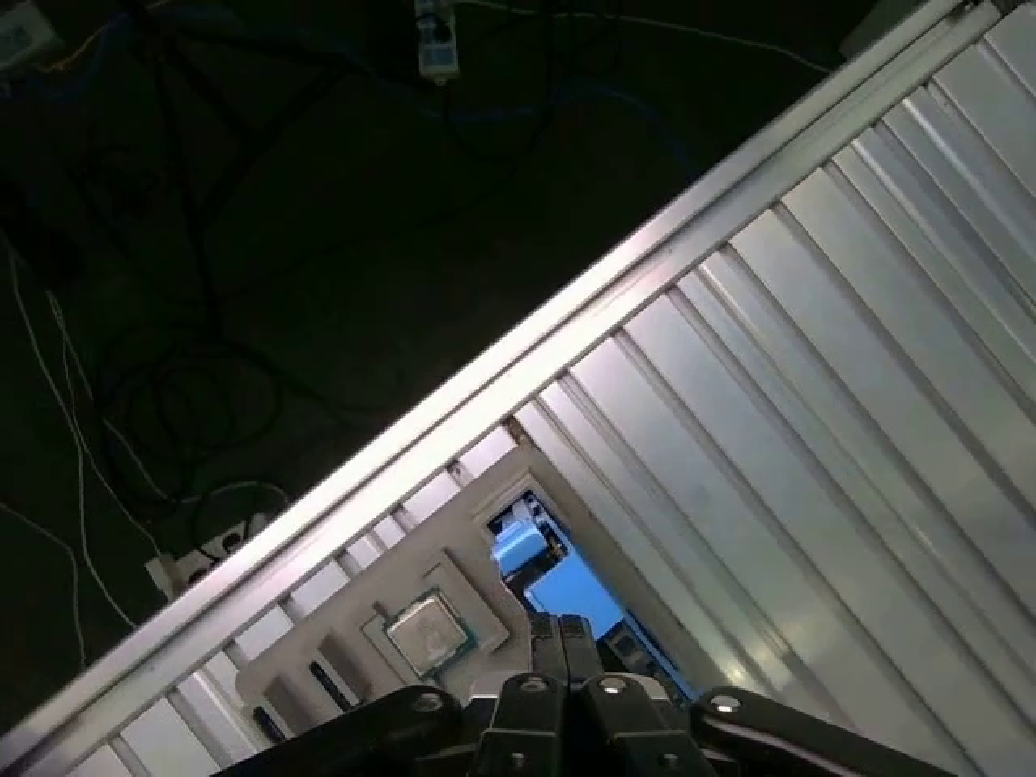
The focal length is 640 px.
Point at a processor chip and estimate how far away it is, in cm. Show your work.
Pixel: (426, 632)
Edges: (408, 607), (448, 661)
Size in pixels = √((448 - 408)² + (661 - 607)²) = 67 px
True size ≈ 3.5 cm
Distance = focal length · true size / size in pixels = 640 · 3.5 / 67 = 33.4 cm
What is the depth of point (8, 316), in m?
1.180
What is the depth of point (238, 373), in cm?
117.7
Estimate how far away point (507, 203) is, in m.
1.197
